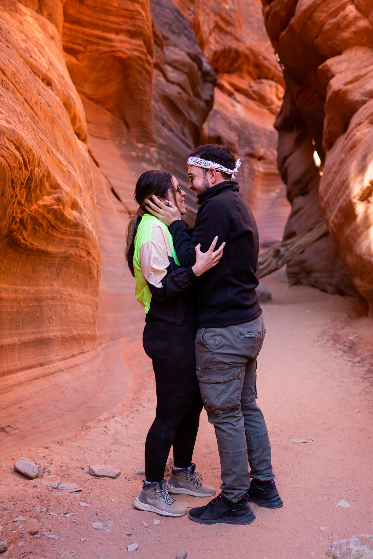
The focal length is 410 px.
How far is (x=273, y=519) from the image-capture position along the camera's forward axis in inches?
87.4

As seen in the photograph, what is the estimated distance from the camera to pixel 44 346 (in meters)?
3.40

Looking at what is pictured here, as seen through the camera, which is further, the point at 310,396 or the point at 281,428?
the point at 310,396

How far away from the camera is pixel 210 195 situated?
2342 millimetres

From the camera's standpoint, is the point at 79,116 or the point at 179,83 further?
the point at 179,83

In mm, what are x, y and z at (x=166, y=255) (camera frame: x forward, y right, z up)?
(2285, -110, 132)

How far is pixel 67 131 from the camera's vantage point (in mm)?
4125

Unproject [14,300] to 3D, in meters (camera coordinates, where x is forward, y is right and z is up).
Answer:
(3.05, -1.28, -0.15)

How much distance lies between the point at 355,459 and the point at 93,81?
7.16 meters

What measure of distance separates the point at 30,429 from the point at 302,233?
9.04 metres

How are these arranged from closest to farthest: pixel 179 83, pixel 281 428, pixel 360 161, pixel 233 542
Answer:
1. pixel 233 542
2. pixel 281 428
3. pixel 360 161
4. pixel 179 83

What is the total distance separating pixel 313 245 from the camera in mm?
9828

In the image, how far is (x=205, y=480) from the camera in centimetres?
276

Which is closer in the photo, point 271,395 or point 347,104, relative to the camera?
point 271,395

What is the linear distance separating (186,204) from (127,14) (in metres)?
4.23

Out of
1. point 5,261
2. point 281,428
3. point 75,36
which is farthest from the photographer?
point 75,36

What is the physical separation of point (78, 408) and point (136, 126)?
626 centimetres

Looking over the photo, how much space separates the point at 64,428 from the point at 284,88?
25672 millimetres

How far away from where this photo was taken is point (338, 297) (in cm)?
830

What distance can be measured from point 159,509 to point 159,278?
1272mm

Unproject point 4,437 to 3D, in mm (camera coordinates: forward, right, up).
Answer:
(2746, -1216, -1058)

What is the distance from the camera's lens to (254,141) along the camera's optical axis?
20.7 meters

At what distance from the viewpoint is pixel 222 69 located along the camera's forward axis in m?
22.0
